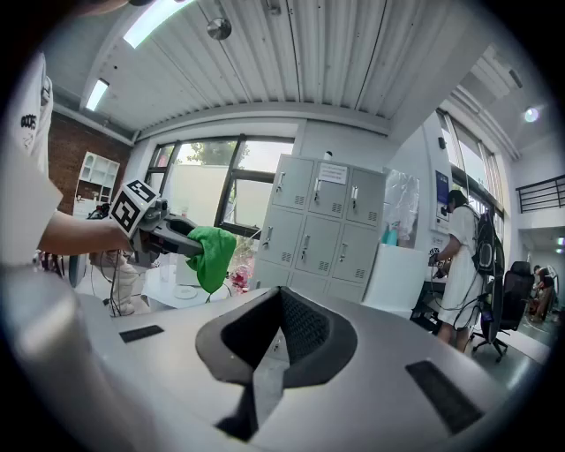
Q: What depth does the camera see the paper notice near x=332, y=174 at? Tell me briefly.
A: From where the picture was taken, the paper notice near x=332, y=174 is about 994 millimetres away.
Q: How far apart are the paper notice near x=332, y=174 and the spot at x=272, y=125 in real space, point to point? Tell me briefly.
A: Going straight from the paper notice near x=332, y=174 to the spot at x=272, y=125 covers 1303 millimetres.
Q: Compute the depth of the spot at x=234, y=207 in camera coordinates. Tell me briefly.
A: The spot at x=234, y=207 lies at roughly 1891 millimetres from the camera.
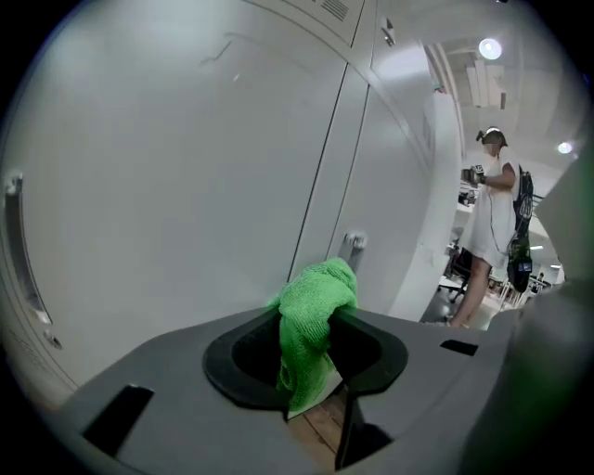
Q: What depth does the camera see the cloth near x=314, y=319 at? Tell me briefly.
A: From where the picture was taken, the cloth near x=314, y=319 is about 76 millimetres away.
Q: How far apart are the spot at x=350, y=169 and the door near x=185, y=185 in real space, point to point? Tell me briefly.
A: Going straight from the spot at x=350, y=169 to the door near x=185, y=185 covers 115 millimetres.
Q: Compute the depth of the door near x=185, y=185 in camera coordinates. Tell me briefly.
A: The door near x=185, y=185 lies at roughly 56 millimetres from the camera.
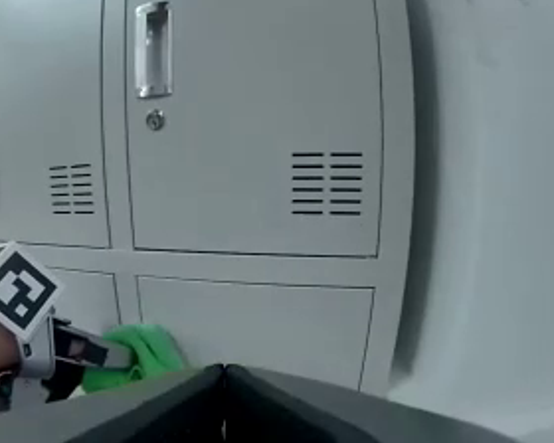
Q: What depth does the camera see the spot at x=36, y=111 at? Tell me briefly.
A: From where the picture was taken, the spot at x=36, y=111 is about 293 millimetres away.
Q: How far apart are the lockers near x=250, y=60 and the spot at x=111, y=311 in real space, point to point? Tell me briefly.
A: Going straight from the lockers near x=250, y=60 to the spot at x=111, y=311 covers 334 millimetres.
Q: Compute the depth of the lockers near x=250, y=60 in camera coordinates. Tell me briefly.
A: The lockers near x=250, y=60 lies at roughly 274 millimetres from the camera.
